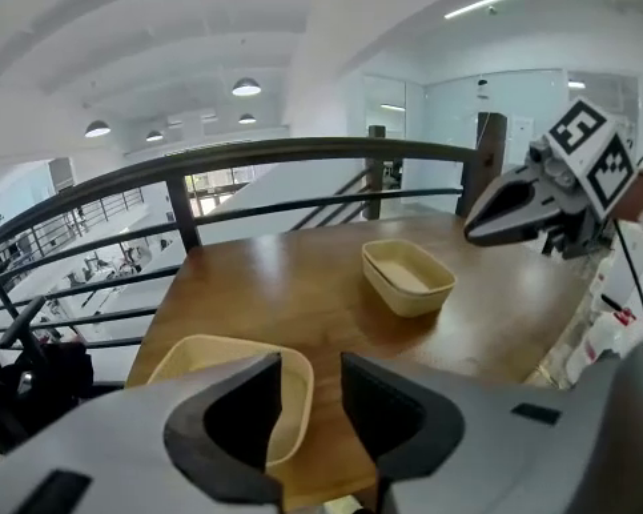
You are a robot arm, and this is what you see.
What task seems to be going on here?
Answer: You seem to be handling or moving the containers on the table with grippers.
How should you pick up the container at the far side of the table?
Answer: Grip it gently by its rim and lift it straight up so it stays level.
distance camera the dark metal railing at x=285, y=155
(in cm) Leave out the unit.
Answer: 63
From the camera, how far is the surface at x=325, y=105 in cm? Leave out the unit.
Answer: 344
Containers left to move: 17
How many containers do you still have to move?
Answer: 17 containers
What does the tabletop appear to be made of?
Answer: Brown, polished wood
